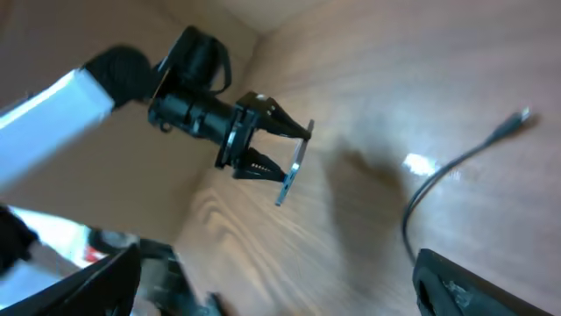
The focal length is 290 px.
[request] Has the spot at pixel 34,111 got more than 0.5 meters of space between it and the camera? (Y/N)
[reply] N
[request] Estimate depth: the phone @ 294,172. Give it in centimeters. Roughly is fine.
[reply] 33 centimeters
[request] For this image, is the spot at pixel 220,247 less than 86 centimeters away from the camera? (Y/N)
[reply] Y
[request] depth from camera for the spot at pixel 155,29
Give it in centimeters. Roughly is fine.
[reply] 82 centimeters
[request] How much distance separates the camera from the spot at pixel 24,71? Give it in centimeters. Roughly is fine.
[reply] 69 centimeters
